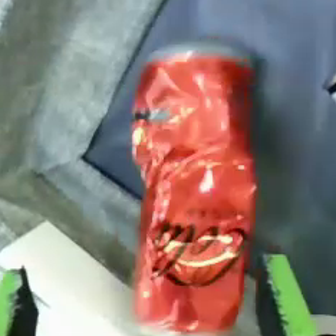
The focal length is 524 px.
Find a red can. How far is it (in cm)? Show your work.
Pixel: (194, 193)
Edge pixels: (193, 51), (196, 335)
Size in the image = √((196 - 193)² + (335 - 51)²) = 284 px
Real size ≈ 12.6 cm
Depth = focal length × real size / size in the image = 524 × 12.6 / 284 = 23.2 cm
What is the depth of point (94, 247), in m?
0.301
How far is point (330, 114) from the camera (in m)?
0.260
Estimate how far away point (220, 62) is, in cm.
22.7
